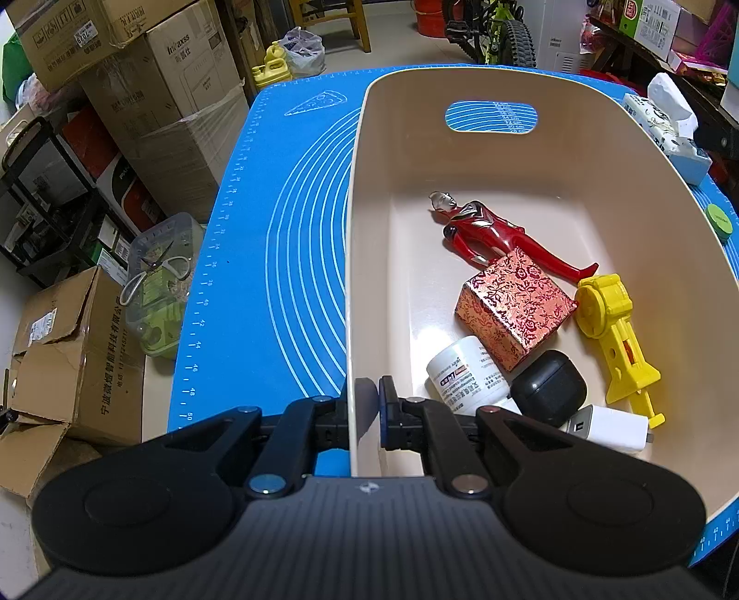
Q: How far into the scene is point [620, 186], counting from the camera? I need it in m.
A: Looks like 0.208 meters.
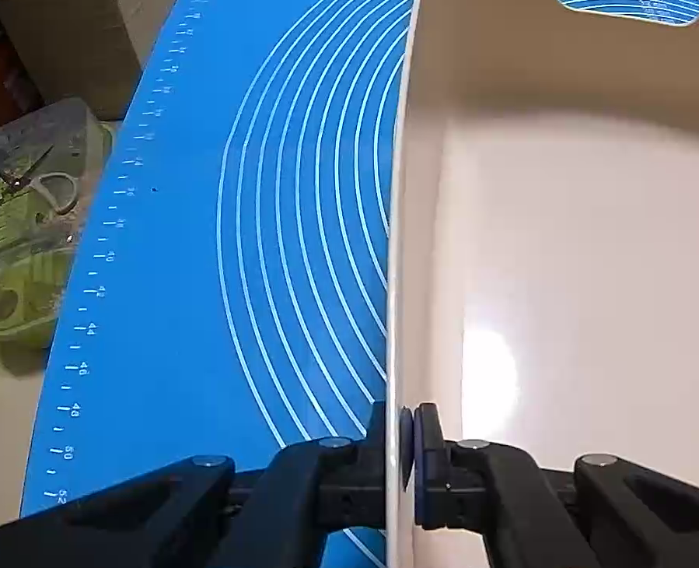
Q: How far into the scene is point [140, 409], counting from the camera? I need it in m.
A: Looks like 0.236 meters.
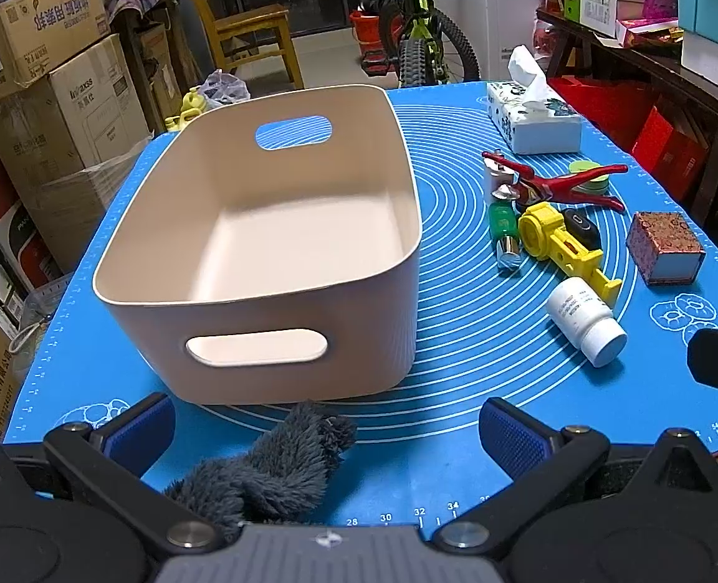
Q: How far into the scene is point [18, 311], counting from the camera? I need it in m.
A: Looks like 0.995 meters.
